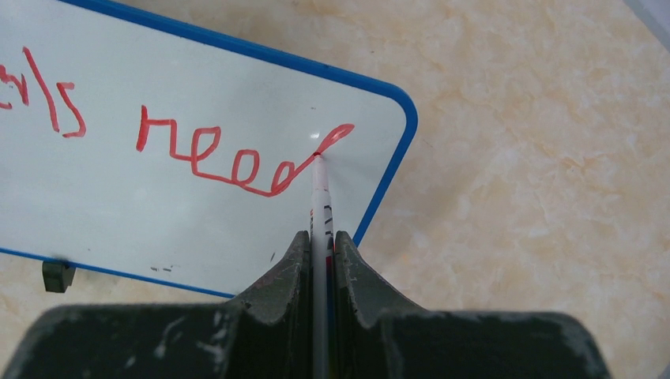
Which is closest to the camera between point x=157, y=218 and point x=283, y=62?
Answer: point x=283, y=62
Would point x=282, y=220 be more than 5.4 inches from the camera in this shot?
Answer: yes
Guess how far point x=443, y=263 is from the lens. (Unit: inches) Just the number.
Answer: 13.4
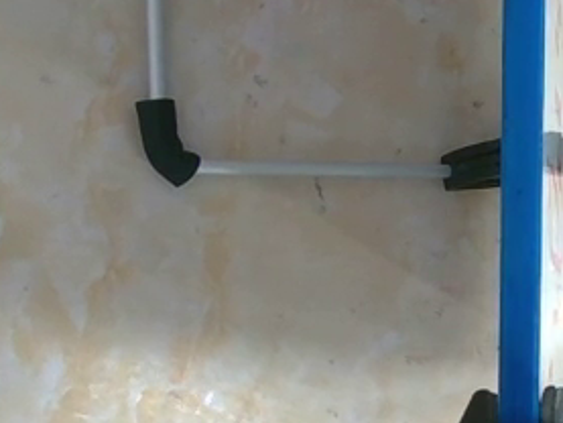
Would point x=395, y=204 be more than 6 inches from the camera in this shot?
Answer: yes
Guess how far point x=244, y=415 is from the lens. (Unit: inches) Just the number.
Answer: 11.4
